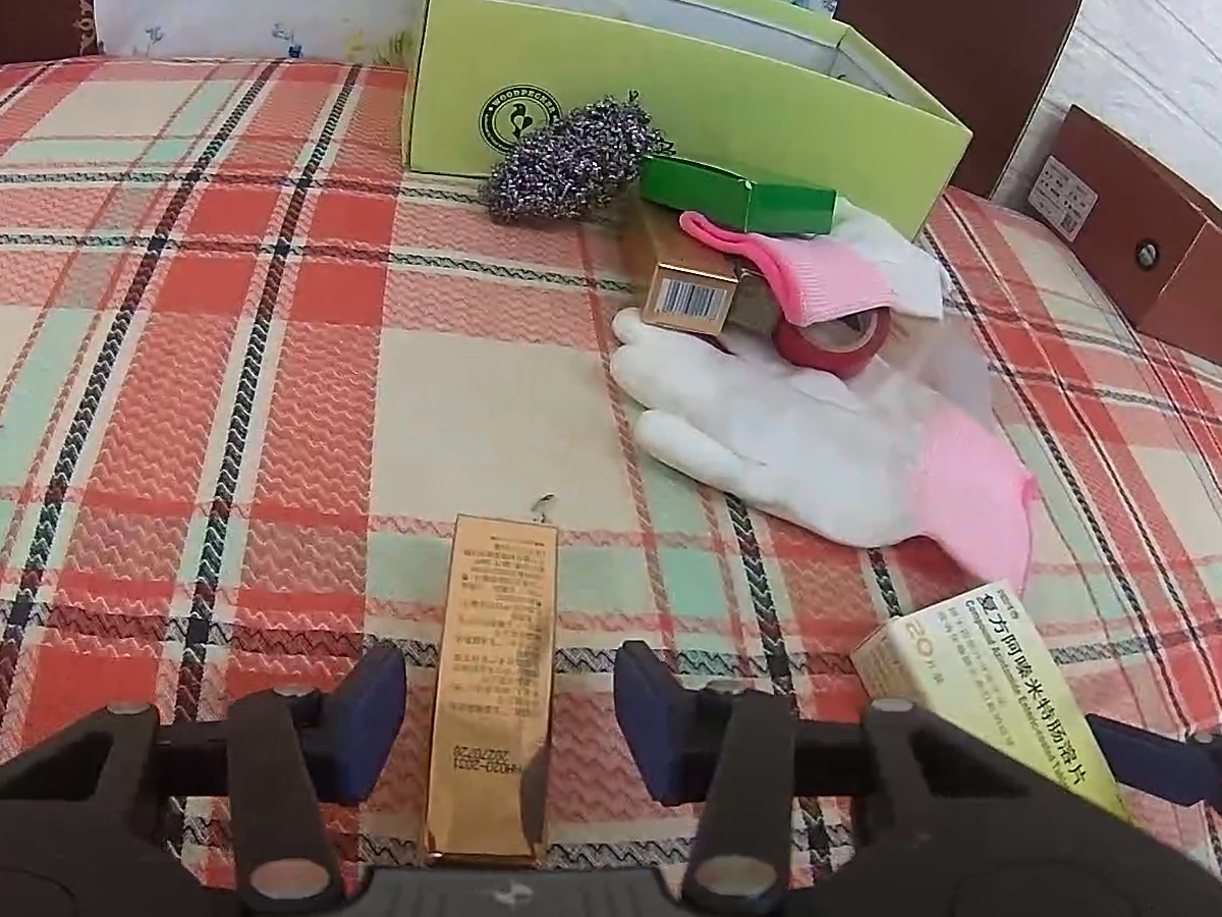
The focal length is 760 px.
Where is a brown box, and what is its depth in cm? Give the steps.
Pixel: (496, 664)
Endpoints: (436, 687), (550, 692)
Apparent span = sqrt((550 - 436)^2 + (692 - 687)^2) = 114 px
Real span: about 2.1 cm
Depth = focal length * real span / apparent span = 760 * 2.1 / 114 = 14.0 cm
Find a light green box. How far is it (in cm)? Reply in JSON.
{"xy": [756, 85], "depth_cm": 29.1}
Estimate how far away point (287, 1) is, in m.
0.390
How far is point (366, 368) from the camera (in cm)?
24.2
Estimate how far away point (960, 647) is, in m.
0.188
